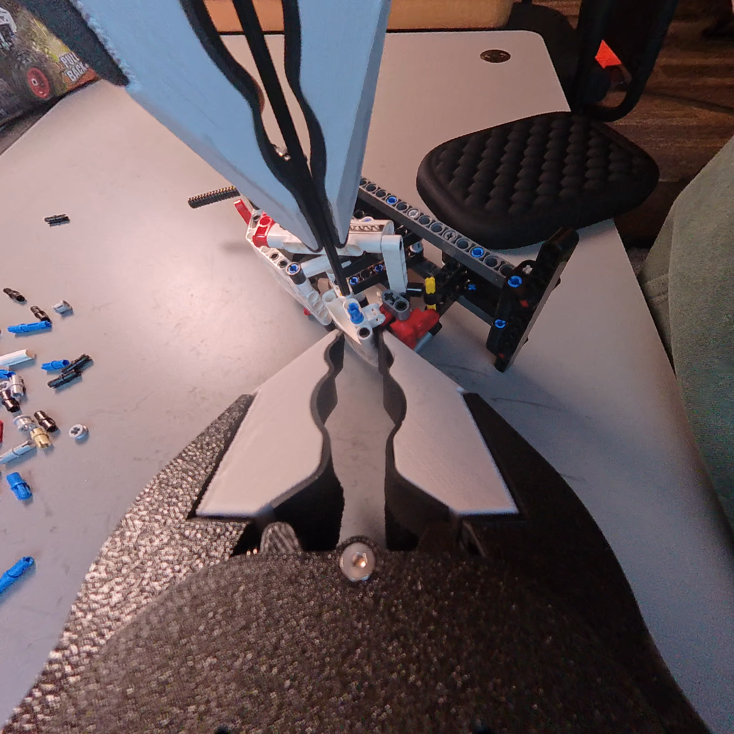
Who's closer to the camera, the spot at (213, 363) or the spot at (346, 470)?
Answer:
It's the spot at (346, 470).
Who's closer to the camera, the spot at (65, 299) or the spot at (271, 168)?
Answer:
It's the spot at (271, 168).
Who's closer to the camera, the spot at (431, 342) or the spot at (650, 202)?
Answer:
It's the spot at (431, 342).
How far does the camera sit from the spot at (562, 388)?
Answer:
I'd say 7.1 in.
